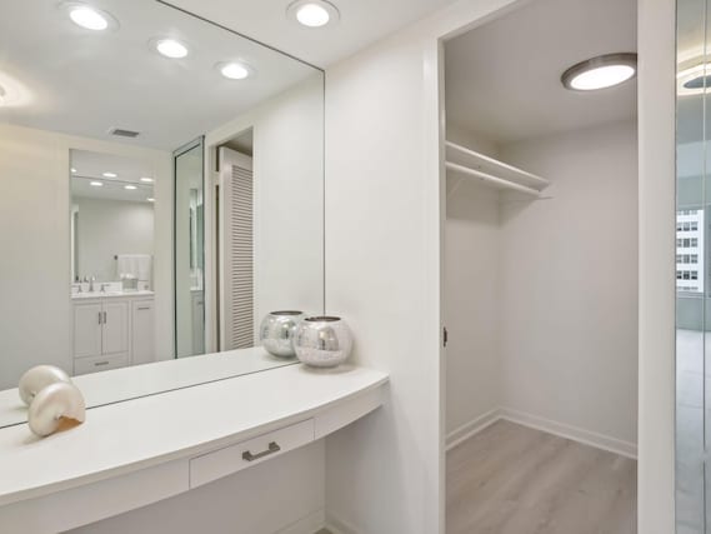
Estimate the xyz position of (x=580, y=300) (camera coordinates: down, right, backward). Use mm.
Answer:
(259, 1724, -3056)

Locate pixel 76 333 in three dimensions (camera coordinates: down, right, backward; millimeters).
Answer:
(254, -1071, -1437)

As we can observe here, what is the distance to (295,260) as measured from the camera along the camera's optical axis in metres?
2.12

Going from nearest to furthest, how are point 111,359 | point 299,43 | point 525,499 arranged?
point 111,359
point 299,43
point 525,499

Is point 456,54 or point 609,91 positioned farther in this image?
point 609,91

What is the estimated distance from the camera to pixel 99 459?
99 centimetres

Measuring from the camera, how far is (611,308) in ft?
9.59

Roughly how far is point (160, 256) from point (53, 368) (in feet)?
1.86

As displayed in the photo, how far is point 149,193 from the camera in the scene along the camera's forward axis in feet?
5.34

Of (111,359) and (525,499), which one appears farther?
(525,499)

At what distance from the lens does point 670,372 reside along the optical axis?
1094mm

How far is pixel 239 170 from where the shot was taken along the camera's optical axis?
6.52 feet

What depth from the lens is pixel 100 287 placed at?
4.86 ft

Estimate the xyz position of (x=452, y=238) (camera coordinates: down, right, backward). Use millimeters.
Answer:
(-215, 722, -2918)

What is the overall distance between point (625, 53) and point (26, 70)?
2.61 metres

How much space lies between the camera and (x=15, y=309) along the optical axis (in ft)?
4.17

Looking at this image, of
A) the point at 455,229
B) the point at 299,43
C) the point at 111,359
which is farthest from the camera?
the point at 455,229

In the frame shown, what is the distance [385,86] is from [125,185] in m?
1.23

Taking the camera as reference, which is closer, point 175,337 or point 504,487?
point 175,337

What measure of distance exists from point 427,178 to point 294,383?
105 cm

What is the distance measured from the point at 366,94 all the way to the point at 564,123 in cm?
184

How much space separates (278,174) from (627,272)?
2.53m

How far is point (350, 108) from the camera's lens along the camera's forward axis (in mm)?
1970
